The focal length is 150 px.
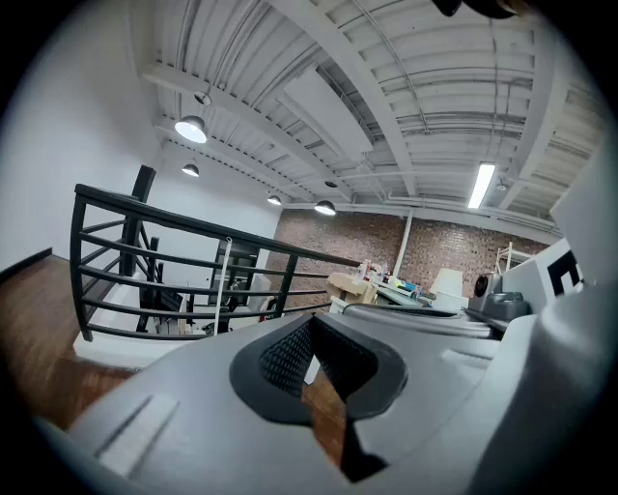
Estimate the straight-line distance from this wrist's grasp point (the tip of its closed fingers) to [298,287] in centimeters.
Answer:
520.4

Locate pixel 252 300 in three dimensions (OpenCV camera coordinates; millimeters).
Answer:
(-2605, 2510, 6080)

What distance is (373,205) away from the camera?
12.380 ft

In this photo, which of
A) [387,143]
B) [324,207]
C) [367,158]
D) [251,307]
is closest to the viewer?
[387,143]

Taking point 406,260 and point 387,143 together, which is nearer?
point 387,143

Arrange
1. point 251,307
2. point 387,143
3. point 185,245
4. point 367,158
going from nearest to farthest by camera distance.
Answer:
point 387,143, point 367,158, point 185,245, point 251,307

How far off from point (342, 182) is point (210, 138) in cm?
375.9

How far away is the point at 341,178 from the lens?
2.98 meters

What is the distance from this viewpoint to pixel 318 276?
4.591 ft

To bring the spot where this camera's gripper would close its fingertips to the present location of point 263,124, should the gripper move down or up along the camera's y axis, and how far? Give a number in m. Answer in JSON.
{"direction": "up", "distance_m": 2.171}

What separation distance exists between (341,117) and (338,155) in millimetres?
802

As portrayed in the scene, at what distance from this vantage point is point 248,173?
512.3cm

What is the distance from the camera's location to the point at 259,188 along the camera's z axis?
5772mm

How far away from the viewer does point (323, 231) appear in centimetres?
496.1

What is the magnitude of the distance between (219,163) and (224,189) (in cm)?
99.4

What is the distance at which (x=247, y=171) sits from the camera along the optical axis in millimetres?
4947

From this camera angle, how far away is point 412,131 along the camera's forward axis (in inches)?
60.14

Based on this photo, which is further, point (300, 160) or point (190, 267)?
point (190, 267)

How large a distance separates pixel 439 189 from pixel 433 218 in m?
0.70

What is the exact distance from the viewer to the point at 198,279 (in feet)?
15.42

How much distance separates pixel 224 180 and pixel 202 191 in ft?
3.03

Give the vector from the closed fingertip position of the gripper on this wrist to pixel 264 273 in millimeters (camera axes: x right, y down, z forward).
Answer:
(-341, 153, 904)

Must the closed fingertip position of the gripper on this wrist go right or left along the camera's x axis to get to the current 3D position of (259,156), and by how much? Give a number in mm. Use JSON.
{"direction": "left", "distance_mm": 1439}

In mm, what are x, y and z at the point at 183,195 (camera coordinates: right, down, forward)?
(-4271, -1654, 3879)

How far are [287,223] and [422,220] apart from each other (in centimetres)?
507.5

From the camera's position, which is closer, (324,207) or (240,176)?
(324,207)

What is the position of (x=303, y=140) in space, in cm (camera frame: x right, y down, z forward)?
(-13.4, -211.0, 258.5)
